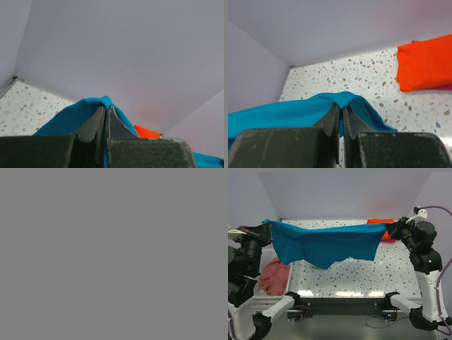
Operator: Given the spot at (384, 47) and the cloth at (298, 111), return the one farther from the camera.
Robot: The spot at (384, 47)
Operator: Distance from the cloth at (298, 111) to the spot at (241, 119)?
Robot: 10.1 cm
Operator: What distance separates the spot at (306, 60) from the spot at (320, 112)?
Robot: 86.5 cm
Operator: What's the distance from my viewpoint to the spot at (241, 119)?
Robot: 20.2 cm
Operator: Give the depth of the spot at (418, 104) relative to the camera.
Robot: 52.5 cm
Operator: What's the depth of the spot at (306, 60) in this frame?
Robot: 97.4 cm
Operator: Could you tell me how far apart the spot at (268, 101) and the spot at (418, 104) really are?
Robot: 87.8 cm
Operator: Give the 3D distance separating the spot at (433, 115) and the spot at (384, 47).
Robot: 40.3 cm
